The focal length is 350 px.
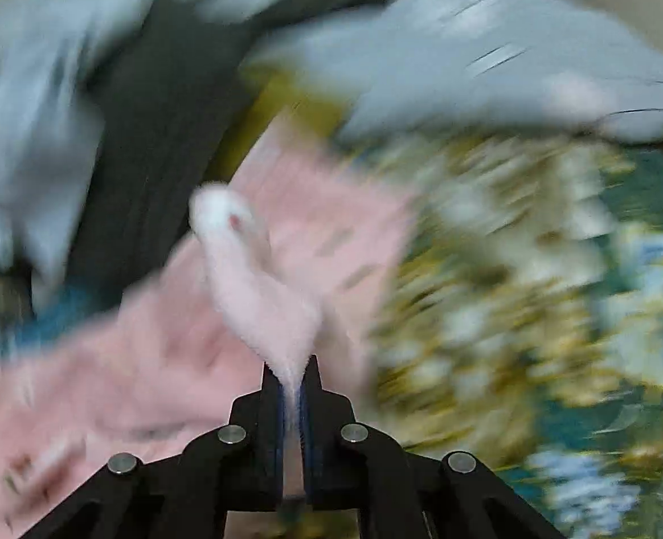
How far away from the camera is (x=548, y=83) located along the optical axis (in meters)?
0.32

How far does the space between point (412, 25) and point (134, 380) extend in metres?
0.49

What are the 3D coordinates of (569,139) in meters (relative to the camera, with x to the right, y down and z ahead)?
(0.290, -0.152, 0.328)

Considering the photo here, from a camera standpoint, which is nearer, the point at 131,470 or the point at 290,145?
the point at 131,470

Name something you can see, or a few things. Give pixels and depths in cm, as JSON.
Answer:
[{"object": "garment", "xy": [105, 374], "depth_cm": 22.8}]

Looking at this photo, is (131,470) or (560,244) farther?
(560,244)

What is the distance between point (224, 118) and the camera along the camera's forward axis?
0.933 ft

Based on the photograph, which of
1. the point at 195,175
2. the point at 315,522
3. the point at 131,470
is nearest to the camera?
the point at 131,470

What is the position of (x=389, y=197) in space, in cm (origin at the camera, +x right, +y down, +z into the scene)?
(5.5, -6.7, 32.0)

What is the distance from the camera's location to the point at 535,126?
0.33m

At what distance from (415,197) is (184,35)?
0.866ft

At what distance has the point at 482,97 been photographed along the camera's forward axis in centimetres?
32.1

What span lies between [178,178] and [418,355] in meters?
0.24

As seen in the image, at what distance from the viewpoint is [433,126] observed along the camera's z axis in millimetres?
343

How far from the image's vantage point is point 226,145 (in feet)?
0.97

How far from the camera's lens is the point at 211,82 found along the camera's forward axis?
269 mm

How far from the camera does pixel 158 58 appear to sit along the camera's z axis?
9.17 inches

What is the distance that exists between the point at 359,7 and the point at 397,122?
0.694ft
